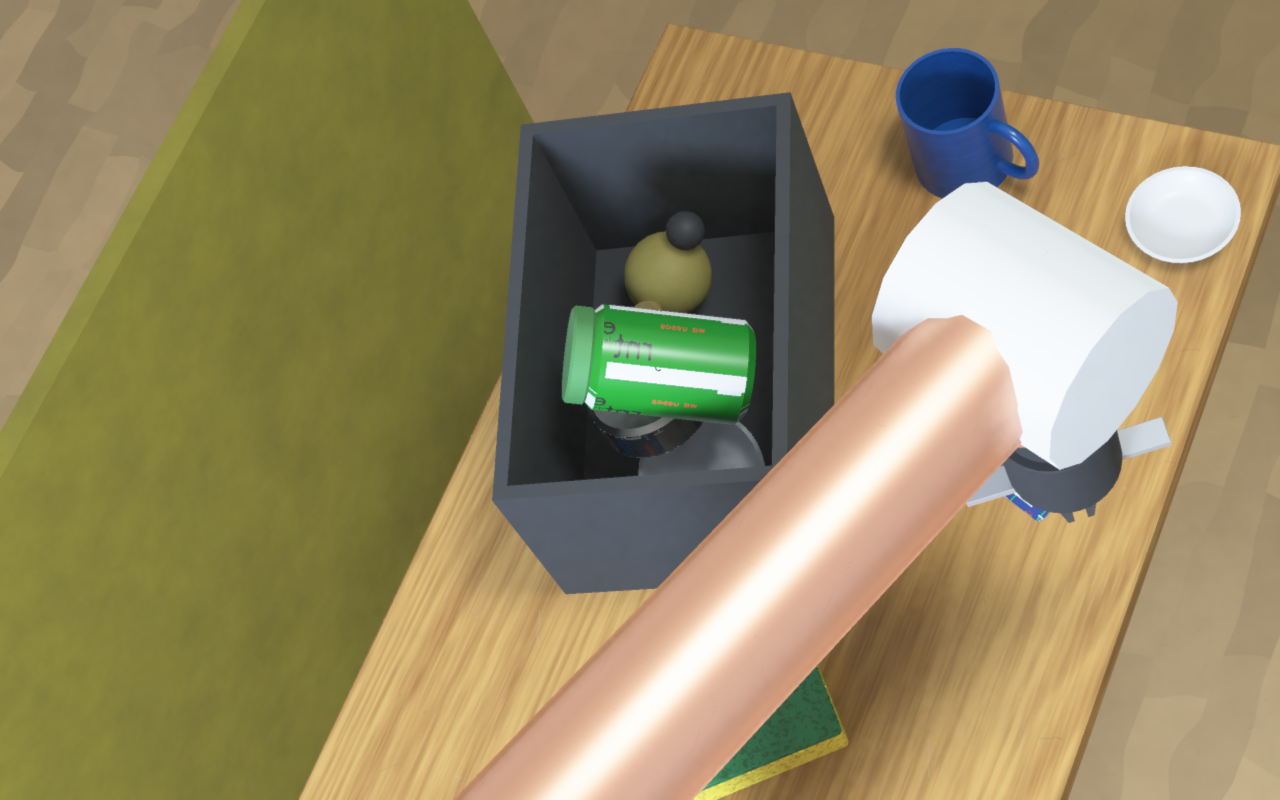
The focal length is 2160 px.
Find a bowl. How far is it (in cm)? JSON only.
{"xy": [1183, 214], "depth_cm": 158.8}
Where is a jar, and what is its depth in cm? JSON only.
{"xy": [659, 363], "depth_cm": 144.6}
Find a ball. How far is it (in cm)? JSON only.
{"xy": [667, 275], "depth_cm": 161.0}
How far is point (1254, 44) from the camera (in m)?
2.66
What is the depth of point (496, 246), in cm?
209.0
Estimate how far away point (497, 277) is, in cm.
210.8
